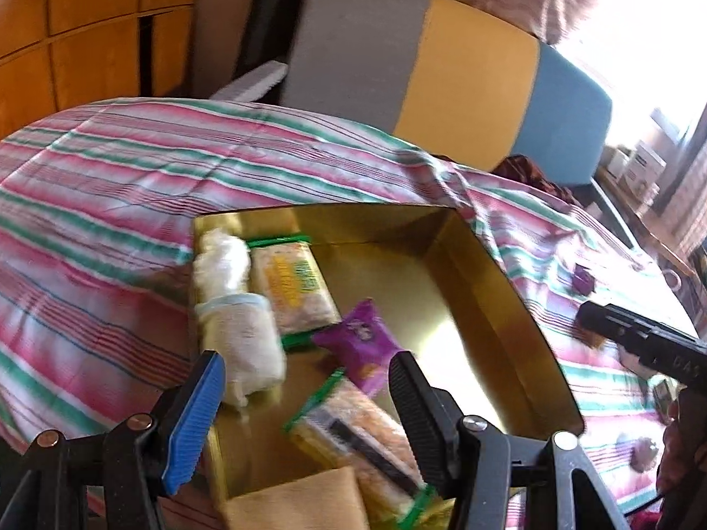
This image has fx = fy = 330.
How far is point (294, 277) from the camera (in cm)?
28.1
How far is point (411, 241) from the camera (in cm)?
36.5
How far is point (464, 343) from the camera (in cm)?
28.6
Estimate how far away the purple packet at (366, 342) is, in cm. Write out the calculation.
True size ≈ 4.5 cm
Edges: (342, 367), (384, 324)
Apparent size = √((384 − 342)² + (367 − 324)²) = 60 px
Depth = focal length × true size ÷ apparent size = 330 × 4.5 ÷ 60 = 24.8 cm
